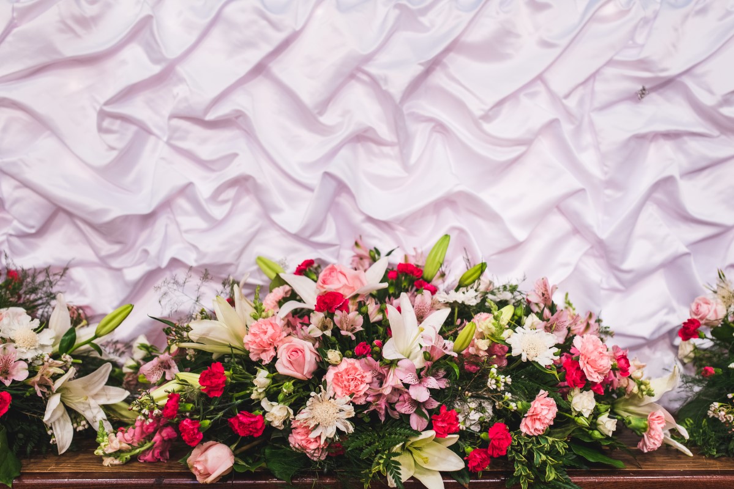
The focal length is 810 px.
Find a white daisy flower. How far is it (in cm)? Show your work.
Location: (327, 415)
Endpoints: (298, 414), (352, 415)
Apparent span = √((352 - 298)² + (415 - 414)²) = 54 px
Actual span ≈ 7.2 cm
Distance = focal length · actual span / apparent span = 810 · 7.2 / 54 = 108.0 cm
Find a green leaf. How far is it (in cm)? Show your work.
Location: (595, 456)
Endpoints: (568, 445), (624, 466)
Apparent span = √((624 - 568)² + (466 - 445)²) = 60 px
Actual span ≈ 8.6 cm
Distance = focal length · actual span / apparent span = 810 · 8.6 / 60 = 116.1 cm
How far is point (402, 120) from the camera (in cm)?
135.4
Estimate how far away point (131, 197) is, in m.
1.36
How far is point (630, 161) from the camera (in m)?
1.38
